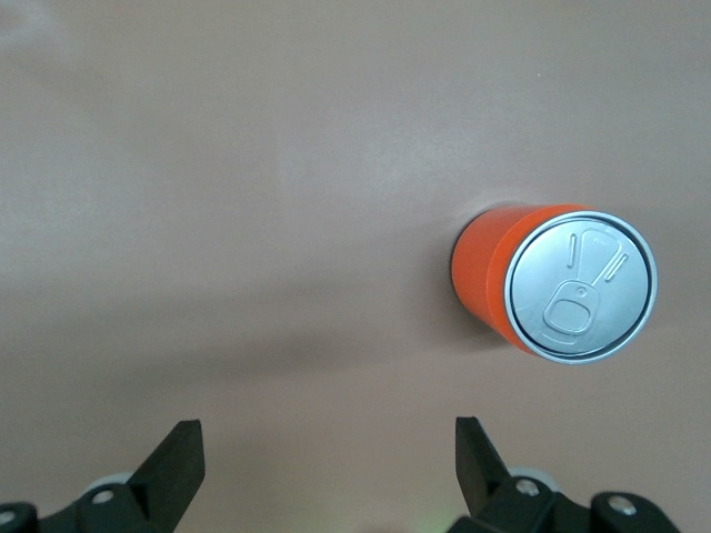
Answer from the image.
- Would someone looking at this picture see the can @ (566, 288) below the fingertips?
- no
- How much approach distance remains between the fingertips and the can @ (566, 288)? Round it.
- 29 cm
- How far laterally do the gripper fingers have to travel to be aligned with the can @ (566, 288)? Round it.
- 23 cm to the right
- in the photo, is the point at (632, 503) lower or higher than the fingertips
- lower
